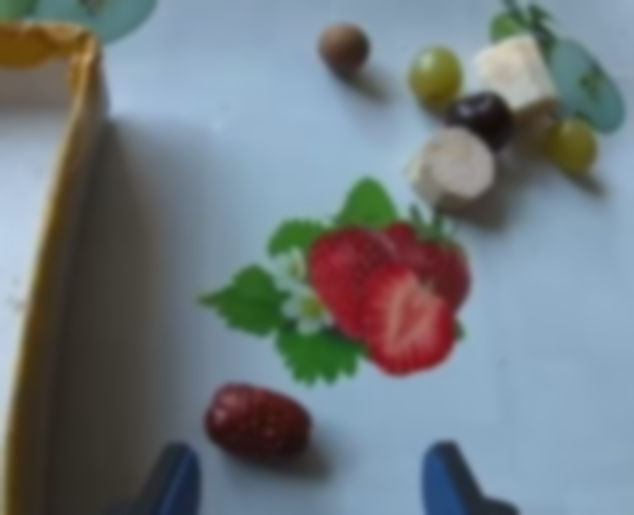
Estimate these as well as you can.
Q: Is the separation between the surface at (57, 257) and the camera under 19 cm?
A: Yes.
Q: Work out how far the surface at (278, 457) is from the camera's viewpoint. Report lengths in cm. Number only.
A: 13.7
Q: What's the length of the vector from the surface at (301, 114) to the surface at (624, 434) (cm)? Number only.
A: 17.7
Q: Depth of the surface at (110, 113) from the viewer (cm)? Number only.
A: 18.9
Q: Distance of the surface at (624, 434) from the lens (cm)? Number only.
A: 17.0
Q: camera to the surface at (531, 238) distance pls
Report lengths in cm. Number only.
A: 20.5
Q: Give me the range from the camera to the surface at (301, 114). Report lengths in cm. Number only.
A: 20.6
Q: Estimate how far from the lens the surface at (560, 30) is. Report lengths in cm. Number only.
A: 26.5
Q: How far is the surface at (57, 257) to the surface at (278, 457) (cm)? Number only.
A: 8.1
